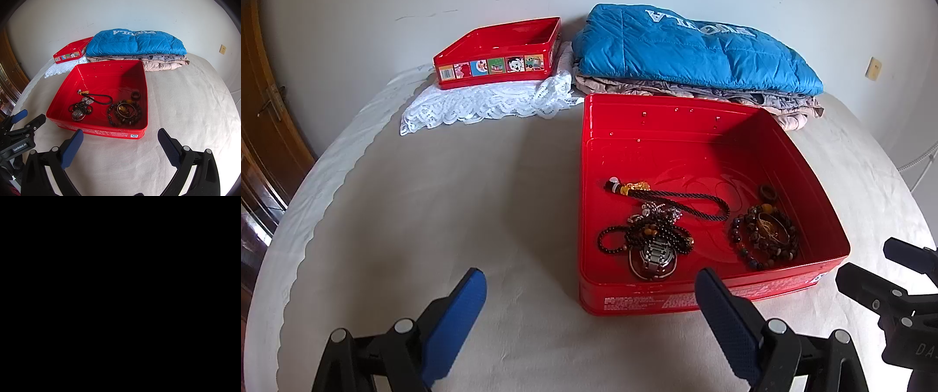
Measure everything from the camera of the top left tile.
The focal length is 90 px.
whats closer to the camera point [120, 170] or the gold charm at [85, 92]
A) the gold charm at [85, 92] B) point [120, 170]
B
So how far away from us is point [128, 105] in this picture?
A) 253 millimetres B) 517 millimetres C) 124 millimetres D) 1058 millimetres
A
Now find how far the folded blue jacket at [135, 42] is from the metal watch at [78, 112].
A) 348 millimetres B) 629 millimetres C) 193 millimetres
A
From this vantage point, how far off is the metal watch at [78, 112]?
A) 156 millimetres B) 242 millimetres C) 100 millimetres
B
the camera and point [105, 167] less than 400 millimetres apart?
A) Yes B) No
A
